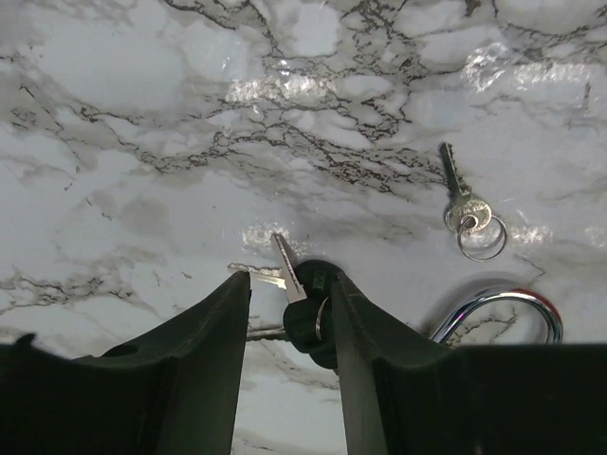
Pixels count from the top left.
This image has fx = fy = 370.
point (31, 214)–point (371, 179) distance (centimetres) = 19.1
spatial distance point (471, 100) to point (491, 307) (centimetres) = 10.2
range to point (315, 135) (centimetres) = 17.2
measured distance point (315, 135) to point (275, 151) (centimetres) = 2.1
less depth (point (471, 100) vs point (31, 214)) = point (471, 100)
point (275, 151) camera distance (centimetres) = 17.7
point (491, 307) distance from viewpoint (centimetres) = 18.7
